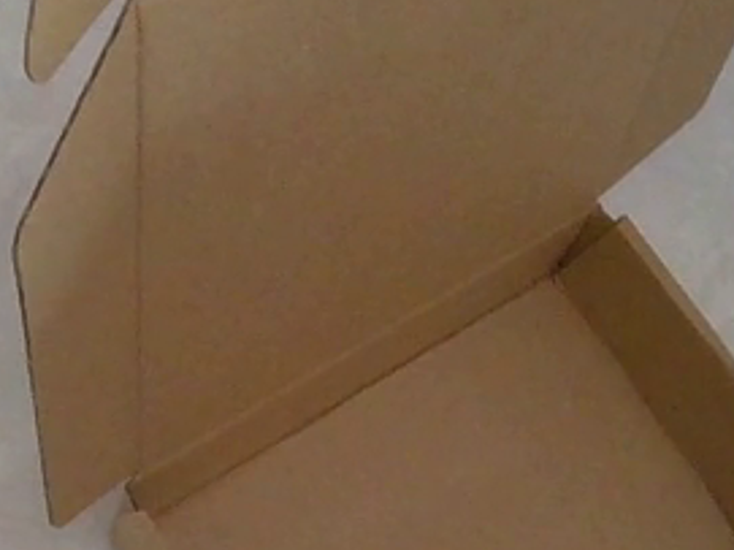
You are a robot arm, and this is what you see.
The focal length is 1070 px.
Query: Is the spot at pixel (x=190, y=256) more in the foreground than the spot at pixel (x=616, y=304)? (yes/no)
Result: Yes
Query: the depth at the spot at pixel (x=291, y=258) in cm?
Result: About 25.5 centimeters
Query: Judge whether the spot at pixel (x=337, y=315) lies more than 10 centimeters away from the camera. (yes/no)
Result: Yes
